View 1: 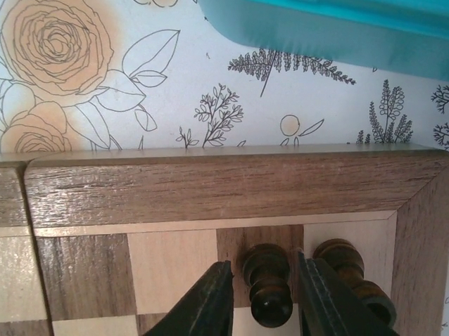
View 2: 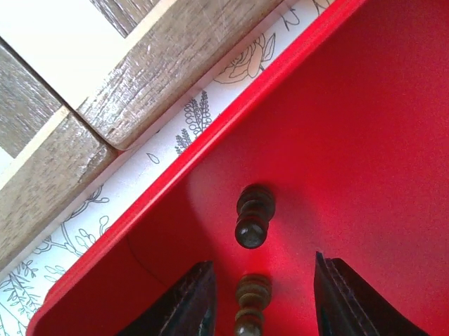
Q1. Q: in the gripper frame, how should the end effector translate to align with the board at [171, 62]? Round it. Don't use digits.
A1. left: three centimetres, up: six centimetres

